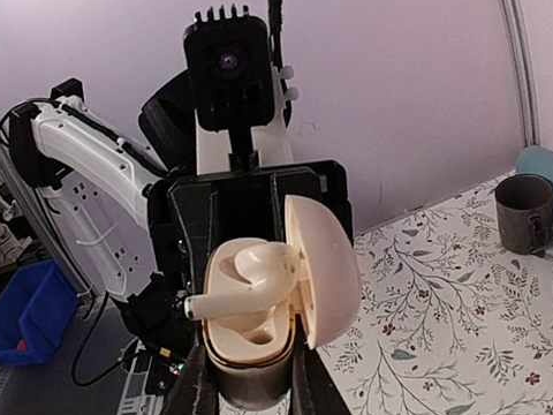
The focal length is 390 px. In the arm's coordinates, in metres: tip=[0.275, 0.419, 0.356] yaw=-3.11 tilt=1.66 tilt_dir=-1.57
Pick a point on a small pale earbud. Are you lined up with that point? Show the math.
Small pale earbud: at (266, 265)
Going straight down, the gripper lands at: (254, 361)
Error right in the image ≈ 0.012 m
Error up in the image ≈ 0.008 m
Image right, in the arm's axes = (cos(yaw), sin(yaw)) = (cos(-3.11), sin(-3.11)) = (-1.000, -0.032)
Image up, in the arm's axes = (-sin(yaw), cos(yaw)) = (0.032, -1.000)
Move = error right × image right + error up × image up = 0.012 × (-1.000, -0.032) + 0.008 × (0.032, -1.000) = (-0.012, -0.008) m
New position = tip + move = (0.275, 0.419) + (-0.012, -0.008) = (0.263, 0.411) m
Length of the move = √((-0.012)² + (-0.008)²) = 0.014 m
Lined up (within 0.02 m)? 0.014 < 0.02, so yes
